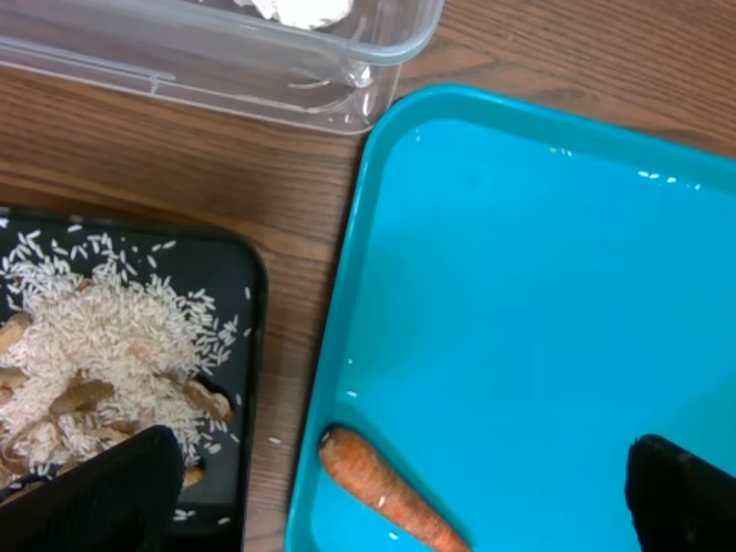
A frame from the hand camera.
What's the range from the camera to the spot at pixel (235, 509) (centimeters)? 28.8 centimeters
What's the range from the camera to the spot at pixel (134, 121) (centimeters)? 25.9 centimeters
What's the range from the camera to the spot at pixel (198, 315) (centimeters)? 27.0 centimeters
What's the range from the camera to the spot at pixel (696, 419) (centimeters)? 31.0 centimeters
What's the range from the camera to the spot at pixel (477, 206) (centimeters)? 27.8 centimeters
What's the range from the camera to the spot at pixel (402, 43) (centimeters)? 16.6 centimeters
